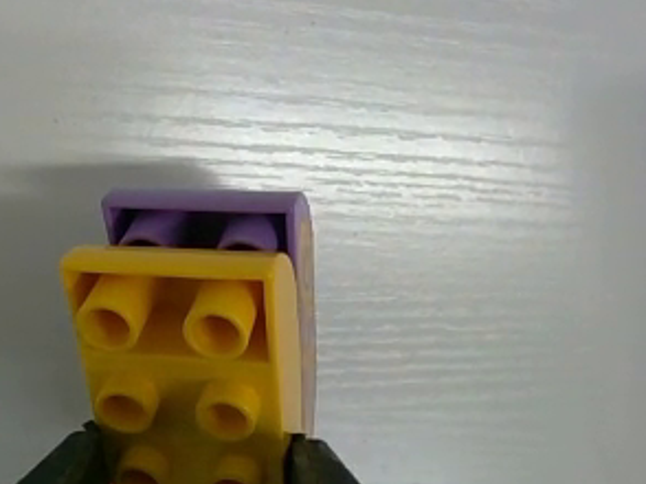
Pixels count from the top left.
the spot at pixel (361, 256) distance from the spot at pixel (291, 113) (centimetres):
3.4
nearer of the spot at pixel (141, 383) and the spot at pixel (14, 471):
spot at pixel (141, 383)
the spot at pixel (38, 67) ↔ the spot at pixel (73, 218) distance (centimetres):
2.9
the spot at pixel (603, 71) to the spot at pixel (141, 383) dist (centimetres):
13.0
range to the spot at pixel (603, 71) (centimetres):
20.3
